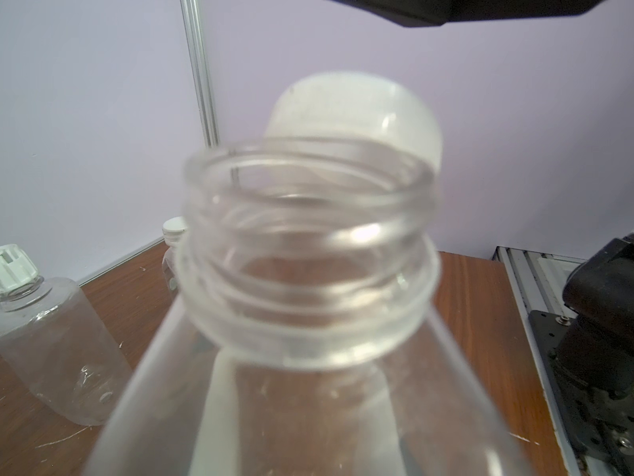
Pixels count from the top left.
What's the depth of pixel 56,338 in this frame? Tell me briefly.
That's 0.21 meters.
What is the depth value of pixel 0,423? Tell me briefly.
Roughly 0.24 meters.
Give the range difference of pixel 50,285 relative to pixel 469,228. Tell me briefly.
I'd say -0.36 meters.
